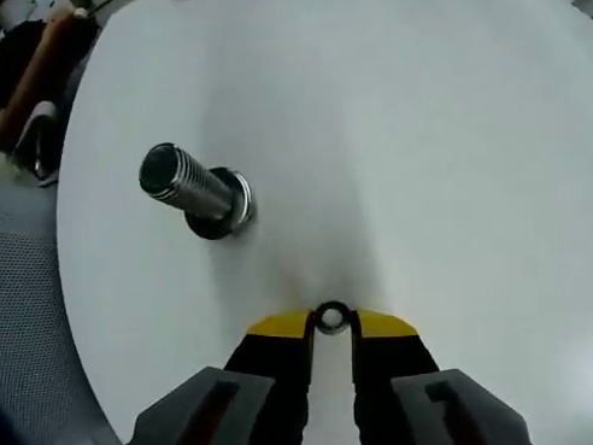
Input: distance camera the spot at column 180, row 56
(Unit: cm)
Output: 16.3
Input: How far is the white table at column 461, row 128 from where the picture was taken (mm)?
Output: 133
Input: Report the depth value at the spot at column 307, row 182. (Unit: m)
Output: 0.137
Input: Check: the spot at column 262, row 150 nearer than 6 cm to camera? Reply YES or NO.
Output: NO
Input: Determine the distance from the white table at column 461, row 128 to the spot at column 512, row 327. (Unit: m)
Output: 0.140
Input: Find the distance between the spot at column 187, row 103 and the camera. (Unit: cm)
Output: 15.3
